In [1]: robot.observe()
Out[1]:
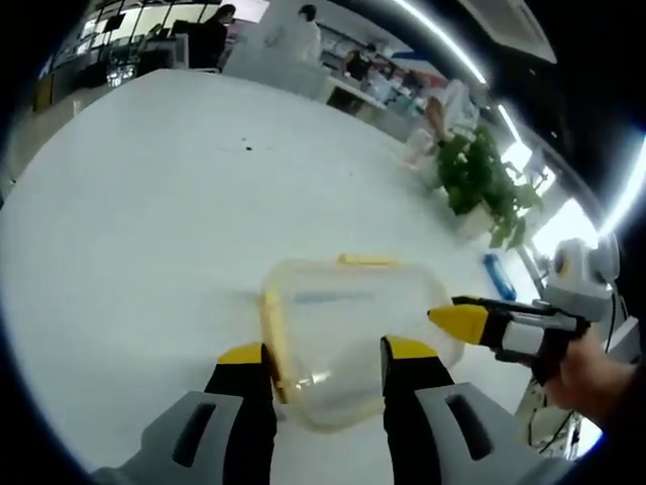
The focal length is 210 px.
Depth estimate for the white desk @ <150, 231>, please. approximately 0.156 m
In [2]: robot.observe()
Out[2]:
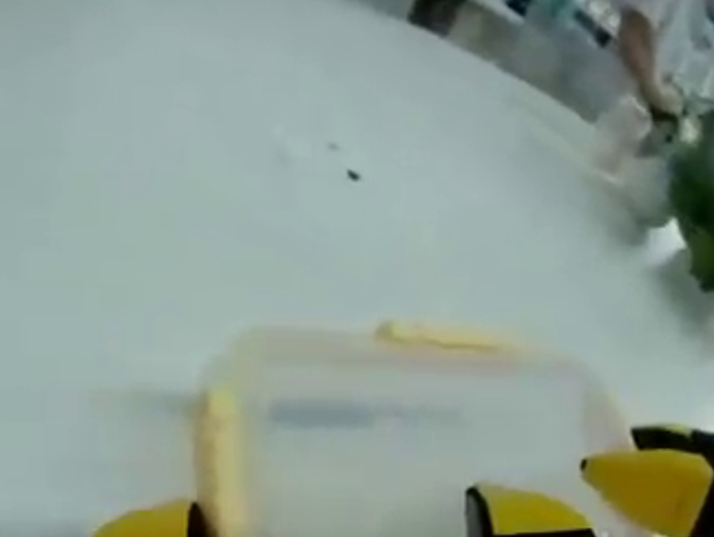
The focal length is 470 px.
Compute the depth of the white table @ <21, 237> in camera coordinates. approximately 0.186 m
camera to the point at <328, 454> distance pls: approximately 0.189 m
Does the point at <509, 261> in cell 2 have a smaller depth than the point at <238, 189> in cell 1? nope
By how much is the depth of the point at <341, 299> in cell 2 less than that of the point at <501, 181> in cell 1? 0.134 m
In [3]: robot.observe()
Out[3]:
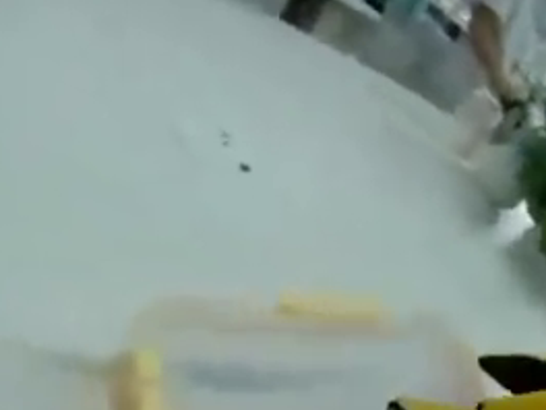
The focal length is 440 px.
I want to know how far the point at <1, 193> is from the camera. approximately 0.209 m
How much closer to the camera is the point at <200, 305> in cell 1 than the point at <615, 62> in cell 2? 1.046 m
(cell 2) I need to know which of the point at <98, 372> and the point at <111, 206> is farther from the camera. the point at <111, 206>
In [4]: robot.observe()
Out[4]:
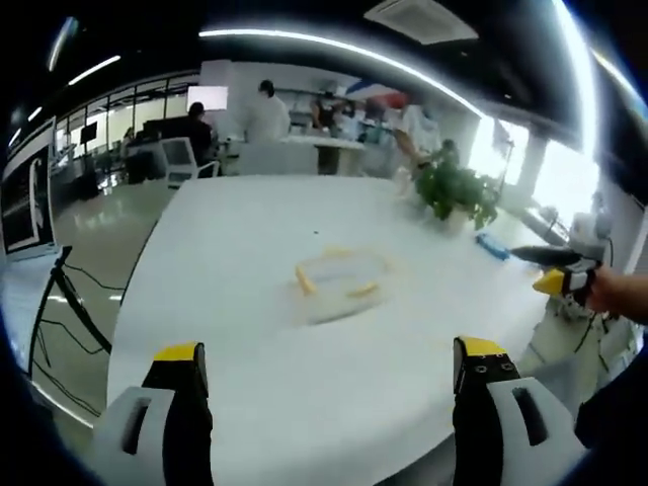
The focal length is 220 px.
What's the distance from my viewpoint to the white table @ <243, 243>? approximately 0.526 m
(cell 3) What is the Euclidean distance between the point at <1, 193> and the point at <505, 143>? approximately 0.810 m
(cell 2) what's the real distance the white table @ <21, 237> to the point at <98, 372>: approximately 0.084 m
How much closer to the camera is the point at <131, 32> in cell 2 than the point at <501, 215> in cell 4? 1.006 m
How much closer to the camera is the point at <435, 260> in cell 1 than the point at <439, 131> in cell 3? 0.559 m
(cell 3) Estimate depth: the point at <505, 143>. approximately 0.746 m
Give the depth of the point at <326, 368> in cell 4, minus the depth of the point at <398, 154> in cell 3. -0.332 m
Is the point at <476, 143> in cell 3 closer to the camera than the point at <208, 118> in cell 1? nope
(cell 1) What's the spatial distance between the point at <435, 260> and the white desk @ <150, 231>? approximately 0.440 m
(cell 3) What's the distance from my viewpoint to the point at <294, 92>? approximately 0.572 m
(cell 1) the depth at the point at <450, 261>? approximately 0.408 m
